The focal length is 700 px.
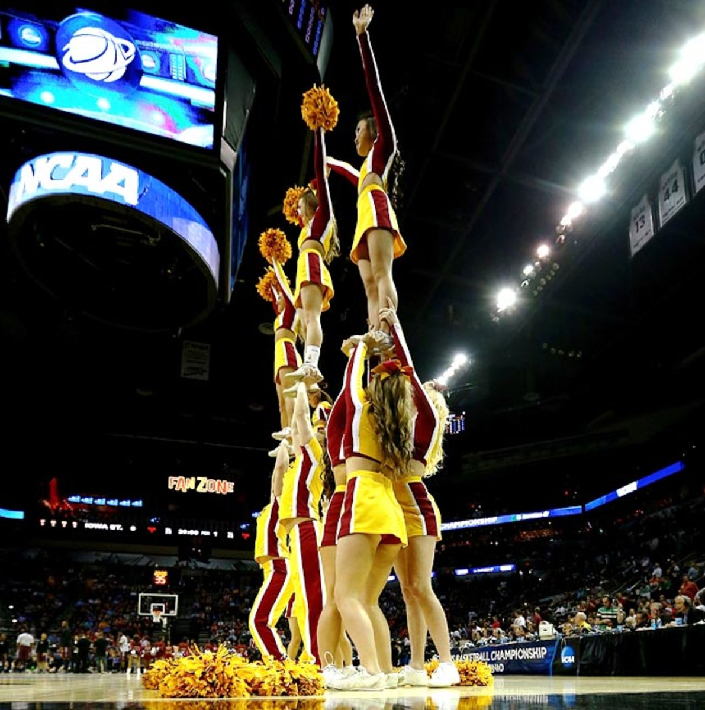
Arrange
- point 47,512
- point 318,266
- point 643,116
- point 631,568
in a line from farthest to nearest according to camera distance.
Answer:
point 47,512
point 631,568
point 643,116
point 318,266

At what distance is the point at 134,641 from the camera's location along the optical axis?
69.7 ft

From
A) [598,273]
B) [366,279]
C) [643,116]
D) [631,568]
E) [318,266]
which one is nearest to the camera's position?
[366,279]

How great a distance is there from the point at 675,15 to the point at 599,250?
4.93 m

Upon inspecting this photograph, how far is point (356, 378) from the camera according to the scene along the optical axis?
3.37 metres

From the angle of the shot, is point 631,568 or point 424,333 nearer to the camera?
point 424,333

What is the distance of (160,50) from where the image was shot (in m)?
6.64

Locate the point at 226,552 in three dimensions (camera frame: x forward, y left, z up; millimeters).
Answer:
(33094, 5981, -9365)

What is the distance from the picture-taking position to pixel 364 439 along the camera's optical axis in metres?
3.16

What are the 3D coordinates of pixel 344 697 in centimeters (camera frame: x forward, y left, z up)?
(248, 3, -122)

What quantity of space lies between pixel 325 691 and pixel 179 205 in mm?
5564

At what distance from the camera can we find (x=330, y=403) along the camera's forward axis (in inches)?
197

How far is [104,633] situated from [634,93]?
72.0 ft

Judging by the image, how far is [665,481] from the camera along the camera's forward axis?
70.5ft

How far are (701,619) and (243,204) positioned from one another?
24.5ft

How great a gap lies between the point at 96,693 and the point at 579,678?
5043 millimetres

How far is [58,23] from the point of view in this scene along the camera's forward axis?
20.9 feet

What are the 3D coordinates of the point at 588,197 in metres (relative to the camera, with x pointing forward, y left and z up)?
(10.09, -3.42, 2.28)

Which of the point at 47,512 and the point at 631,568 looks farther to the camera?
the point at 47,512

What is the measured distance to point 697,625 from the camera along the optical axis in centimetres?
682

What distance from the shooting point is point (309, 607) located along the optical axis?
4.02 metres

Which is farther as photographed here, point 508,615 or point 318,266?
point 508,615

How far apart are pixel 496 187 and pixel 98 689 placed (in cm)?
798
